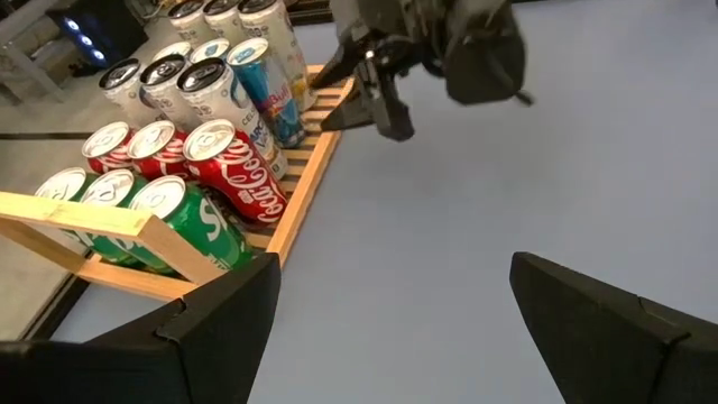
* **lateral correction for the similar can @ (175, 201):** Left.
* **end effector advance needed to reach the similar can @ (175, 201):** 17.9 centimetres.
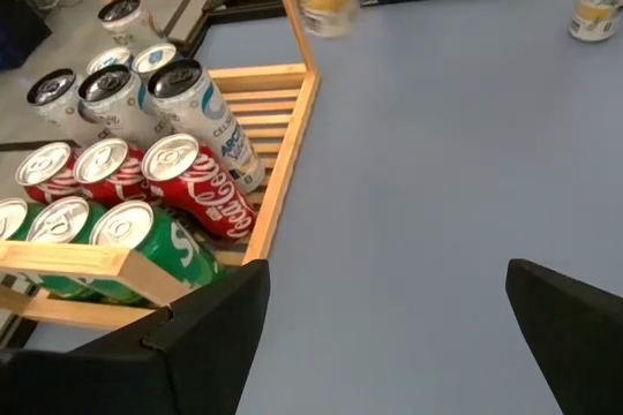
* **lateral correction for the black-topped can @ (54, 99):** Left.
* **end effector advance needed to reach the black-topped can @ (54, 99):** 25.9 centimetres.
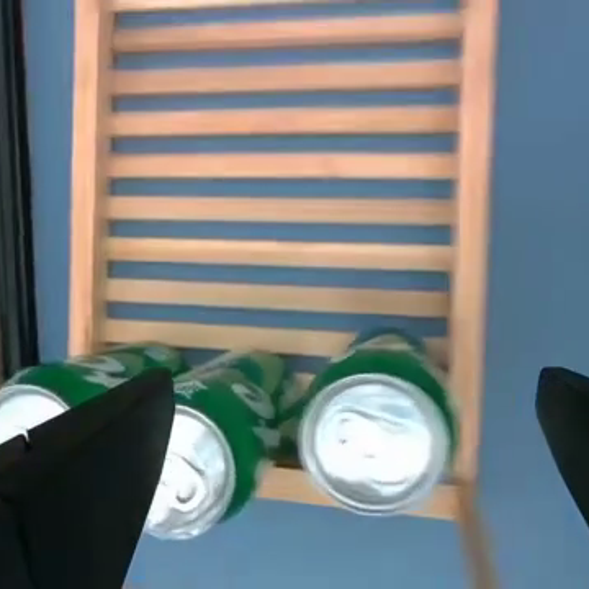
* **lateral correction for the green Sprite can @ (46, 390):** Left.
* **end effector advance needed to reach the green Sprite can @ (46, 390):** 10.2 centimetres.
